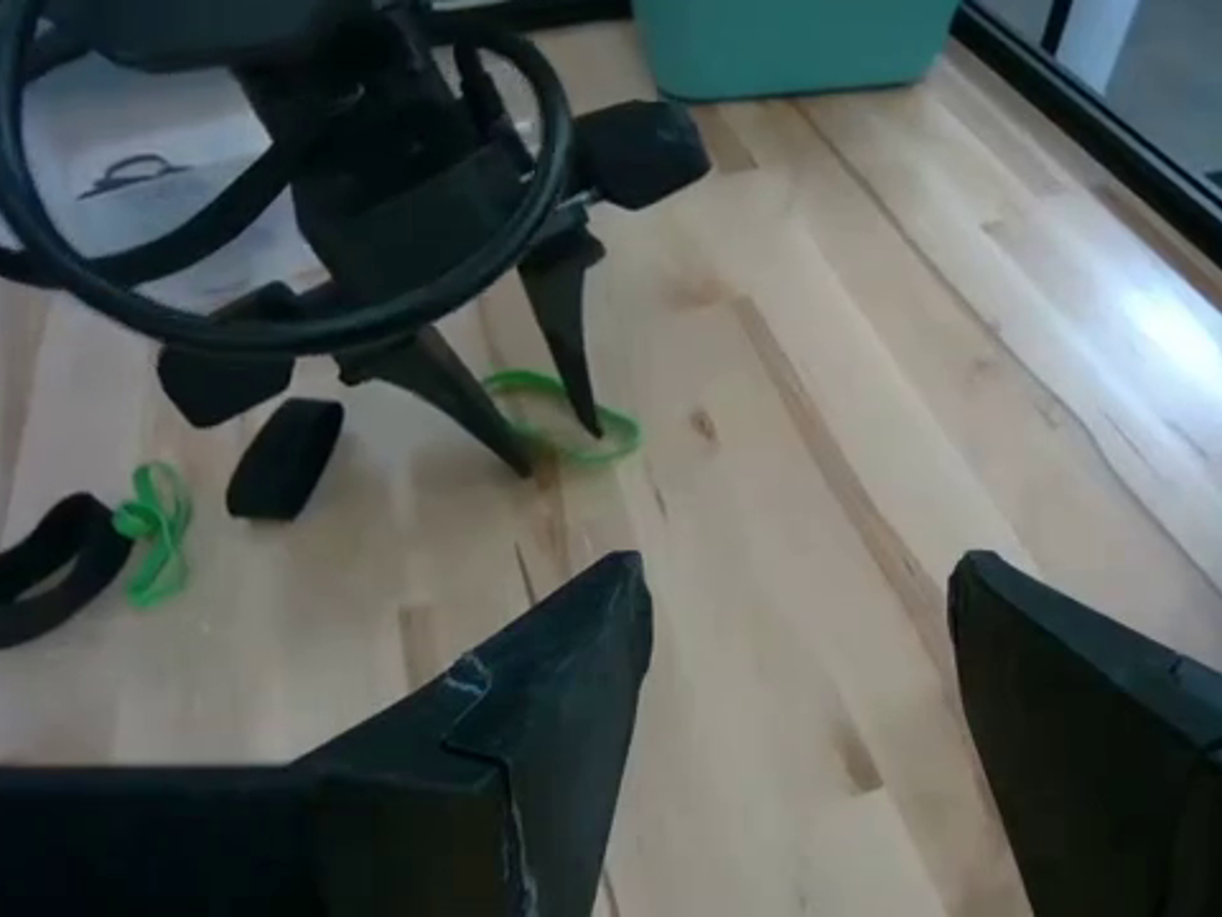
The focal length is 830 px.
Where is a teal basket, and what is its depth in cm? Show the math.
Location: (734, 49)
Opposite edges: (647, 50), (938, 50)
Apparent size = 938 − 647 = 291 px
Physical size ≈ 17.2 cm
Depth = focal length × physical size ÷ apparent size = 830 × 17.2 ÷ 291 = 49.1 cm
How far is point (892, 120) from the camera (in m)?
0.487
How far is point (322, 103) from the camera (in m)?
0.238
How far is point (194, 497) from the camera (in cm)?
31.1
